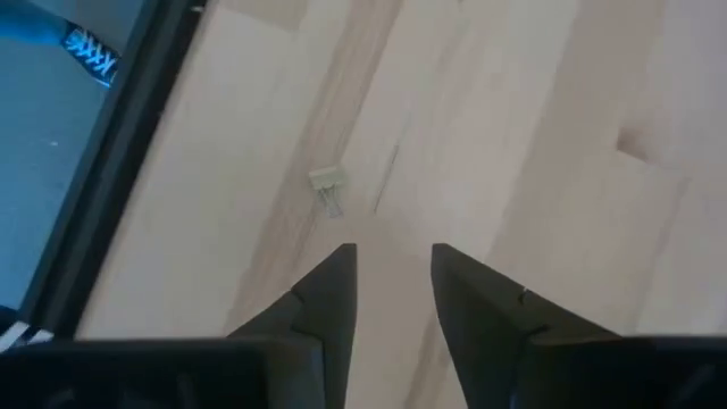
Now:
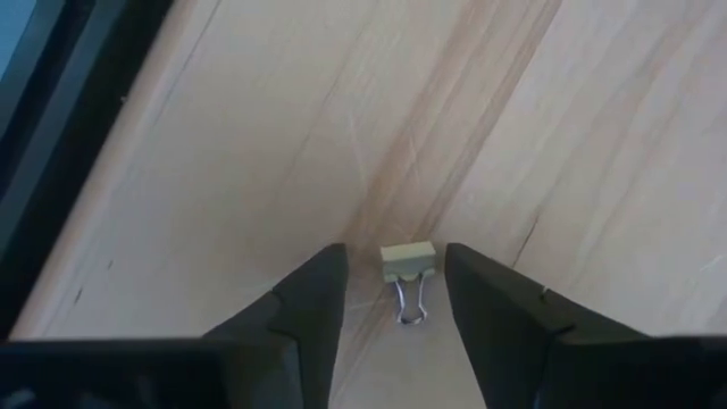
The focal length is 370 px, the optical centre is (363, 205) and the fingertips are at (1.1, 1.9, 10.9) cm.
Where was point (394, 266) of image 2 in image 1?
[319, 181]
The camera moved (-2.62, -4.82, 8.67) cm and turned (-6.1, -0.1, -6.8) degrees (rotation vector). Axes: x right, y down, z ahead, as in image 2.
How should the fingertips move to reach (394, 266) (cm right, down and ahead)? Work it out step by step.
Match in image 1: (319, 181)
Lens distortion: small
Without the rotation = (319, 181) rotated by (6.1, 0.1, 6.8) degrees = (325, 136)
Parallax in y = 136 - 266 = -130 px
Pixels from centre = 136 - 205 = -69 px
Depth = (focal length * move down - pixels from centre * move ahead) / parallax = (370 * (-4.82) - (-69) * 8.67) / (-130) = (-1783.4 - (-598.23)) / (-130) = -1185.17 / (-130) = 9.1 cm
Right of the camera = (x - centre x) * depth / focal length = (394 - 363) * 9.1 / 370 = 0.8 cm
Down from the camera = (y - centre y) * depth / focal length = (266 - 205) * 9.1 / 370 = 1.5 cm
Offset = (right, down, depth) - fingertips = (0.8, 1.5, 9.1) - (1.1, 1.9, 10.9) = (-0.3, -0.4, -1.8) cm
Between the fingers? yes
